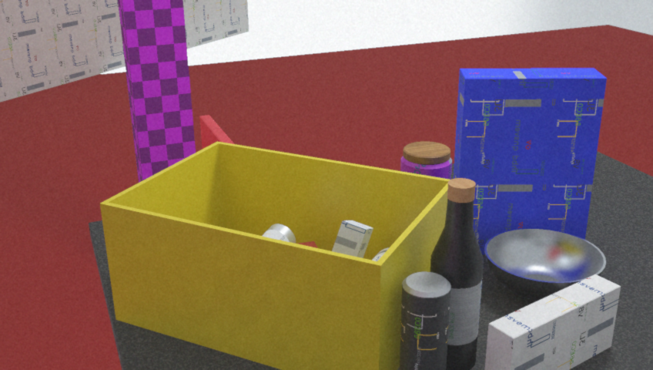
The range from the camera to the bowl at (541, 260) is 1106mm.
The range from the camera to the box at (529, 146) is 1086mm.
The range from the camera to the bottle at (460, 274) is 830mm.
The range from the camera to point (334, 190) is 1074mm.
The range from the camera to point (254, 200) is 1146mm.
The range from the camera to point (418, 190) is 1012mm.
